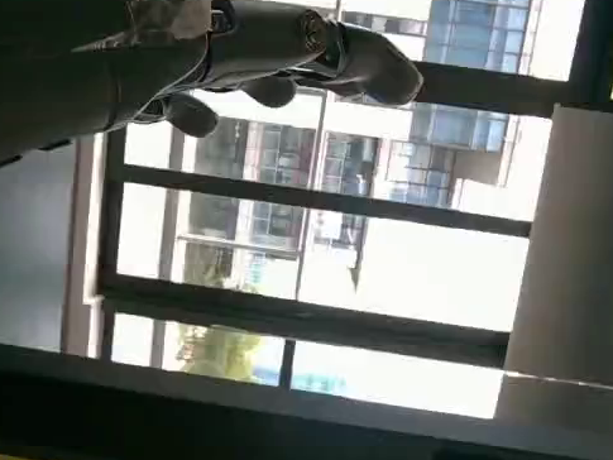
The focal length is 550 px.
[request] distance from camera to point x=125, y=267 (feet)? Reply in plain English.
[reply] 7.0 feet from the camera.
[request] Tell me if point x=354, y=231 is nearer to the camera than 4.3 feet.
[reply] No
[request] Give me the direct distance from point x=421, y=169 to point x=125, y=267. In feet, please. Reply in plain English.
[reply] Looks like 4.0 feet.
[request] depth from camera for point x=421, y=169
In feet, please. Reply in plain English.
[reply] It's roughly 6.5 feet from the lens.
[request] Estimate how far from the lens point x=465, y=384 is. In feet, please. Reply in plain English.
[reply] The camera is 6.6 feet from point x=465, y=384.
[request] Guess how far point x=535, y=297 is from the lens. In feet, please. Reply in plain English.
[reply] Close to 5.9 feet.
